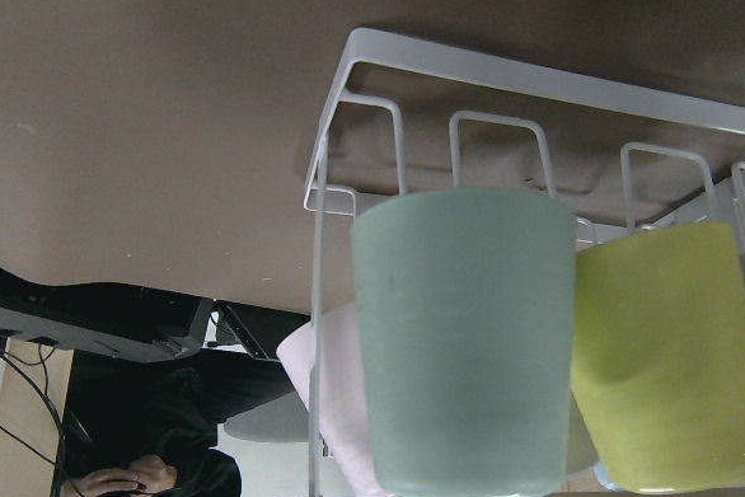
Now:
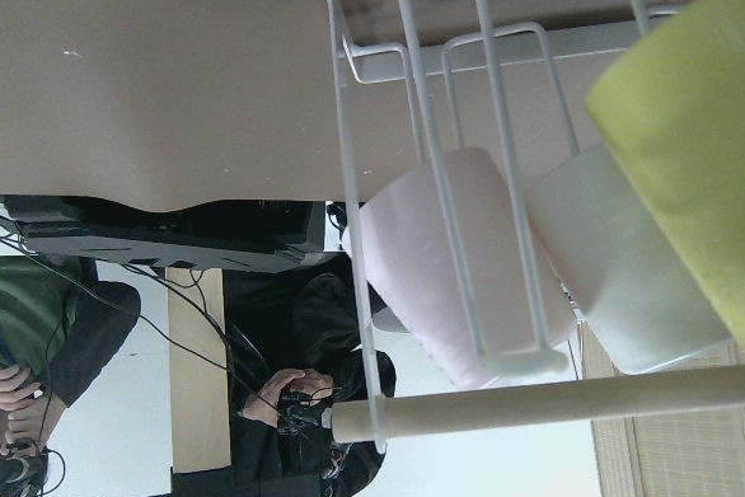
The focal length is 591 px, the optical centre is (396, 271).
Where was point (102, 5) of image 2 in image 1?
[72, 99]
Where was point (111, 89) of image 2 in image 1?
[45, 166]
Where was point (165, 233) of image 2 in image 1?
[37, 305]
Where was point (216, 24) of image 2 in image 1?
[172, 135]
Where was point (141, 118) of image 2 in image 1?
[64, 196]
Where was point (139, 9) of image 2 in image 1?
[105, 109]
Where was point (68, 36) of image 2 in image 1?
[26, 115]
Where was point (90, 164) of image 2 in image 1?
out of view
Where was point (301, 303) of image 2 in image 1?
[152, 397]
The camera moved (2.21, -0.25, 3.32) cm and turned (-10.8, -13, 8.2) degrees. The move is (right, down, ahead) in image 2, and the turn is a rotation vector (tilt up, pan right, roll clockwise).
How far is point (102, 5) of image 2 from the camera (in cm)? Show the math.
Match in image 1: (72, 99)
Lens distortion: small
Without the rotation = (72, 99) rotated by (10.8, 13, -8.2) degrees = (187, 32)
Disparity in x = 187 - 102 = 85 px
Pixels from centre = 187 - 396 = -209 px
Depth = (focal length × move right - pixels from centre × move ahead) / disparity = (591 × 2.21 - (-209) × 3.32) / 85 = (1306.11 - (-693.88)) / 85 = 1999.99 / 85 = 23.5 cm
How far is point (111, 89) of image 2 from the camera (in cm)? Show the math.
Match in image 1: (45, 166)
Lens distortion: small
Without the rotation = (45, 166) rotated by (10.8, 13, -8.2) degrees = (179, 103)
Disparity in x = 179 - 111 = 68 px
Pixels from centre = 179 - 396 = -217 px
Depth = (focal length × move right - pixels from centre × move ahead) / disparity = (591 × 2.21 - (-217) × 3.32) / 68 = (1306.11 - (-720.44)) / 68 = 2026.55 / 68 = 29.8 cm
